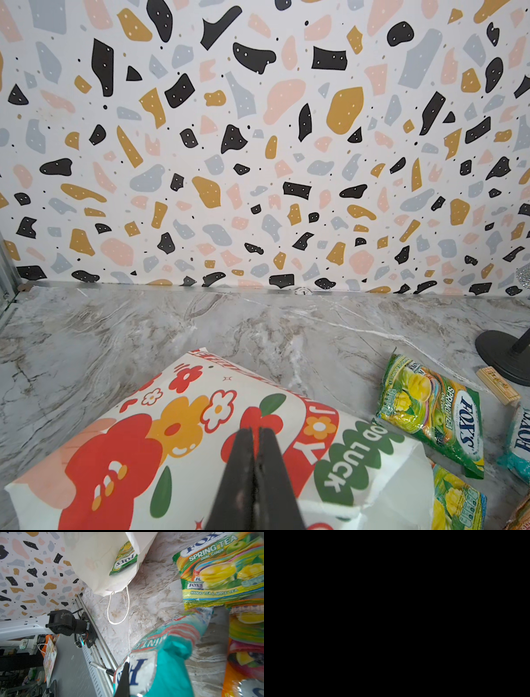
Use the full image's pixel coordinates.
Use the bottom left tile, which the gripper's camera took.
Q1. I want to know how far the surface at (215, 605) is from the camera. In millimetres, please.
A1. 168 millimetres

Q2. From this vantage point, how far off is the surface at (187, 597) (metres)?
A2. 0.194 metres

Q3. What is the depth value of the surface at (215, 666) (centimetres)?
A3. 16.3 centimetres

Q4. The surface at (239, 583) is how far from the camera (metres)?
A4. 0.157 metres

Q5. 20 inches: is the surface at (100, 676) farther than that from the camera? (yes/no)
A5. no

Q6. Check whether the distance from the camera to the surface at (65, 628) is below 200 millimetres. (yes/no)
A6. no

